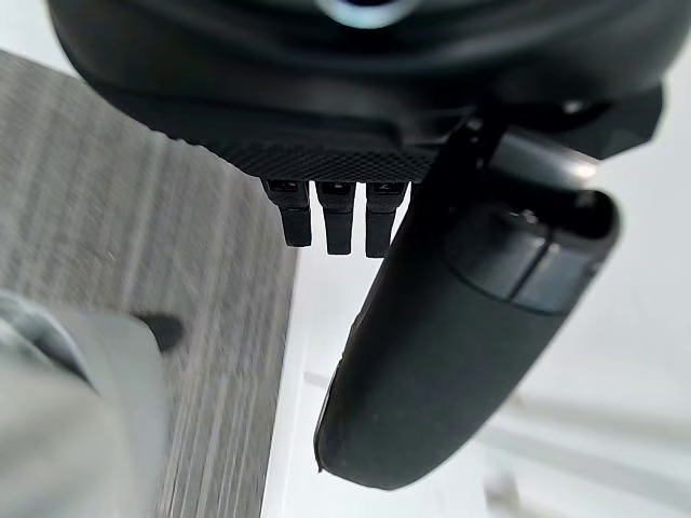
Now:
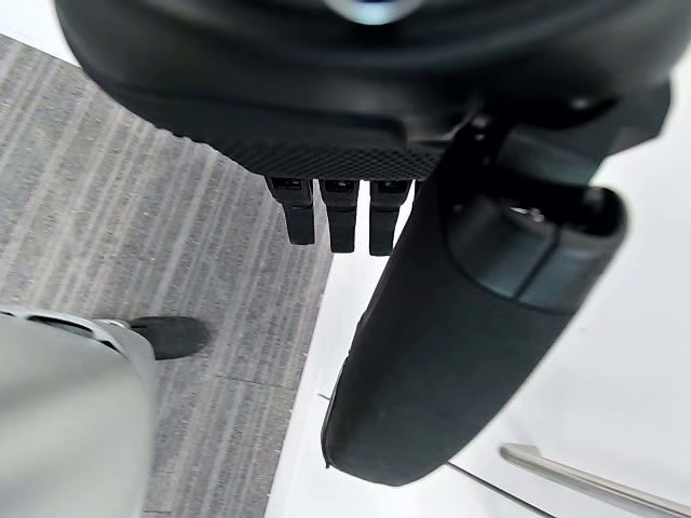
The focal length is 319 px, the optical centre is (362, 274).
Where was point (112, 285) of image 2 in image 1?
[72, 287]
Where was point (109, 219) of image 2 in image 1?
[57, 216]
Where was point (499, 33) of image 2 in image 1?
on the gripper
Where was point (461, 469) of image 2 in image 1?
hidden
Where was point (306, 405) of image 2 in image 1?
[293, 390]
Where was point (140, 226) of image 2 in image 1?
[93, 222]
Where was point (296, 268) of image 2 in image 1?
[264, 253]
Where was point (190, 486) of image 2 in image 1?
[183, 481]
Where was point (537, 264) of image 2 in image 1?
on the gripper
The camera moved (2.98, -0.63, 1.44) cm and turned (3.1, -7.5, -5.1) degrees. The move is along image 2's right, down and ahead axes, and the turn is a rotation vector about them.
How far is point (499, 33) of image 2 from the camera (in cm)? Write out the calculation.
In image 1: it moves with the camera, so can't triangulate
Depth ≈ 3.8 cm
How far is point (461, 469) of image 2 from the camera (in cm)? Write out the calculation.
In image 1: hidden, so can't triangulate
Depth ≈ 24.4 cm
